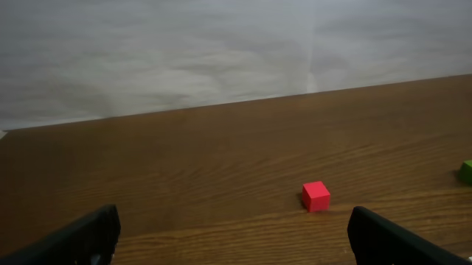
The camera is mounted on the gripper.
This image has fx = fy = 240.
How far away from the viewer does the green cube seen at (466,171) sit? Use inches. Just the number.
12.9
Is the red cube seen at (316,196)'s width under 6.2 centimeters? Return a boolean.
True
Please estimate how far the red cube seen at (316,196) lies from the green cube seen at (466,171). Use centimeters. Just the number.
22.1
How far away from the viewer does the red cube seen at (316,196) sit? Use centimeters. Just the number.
30.1
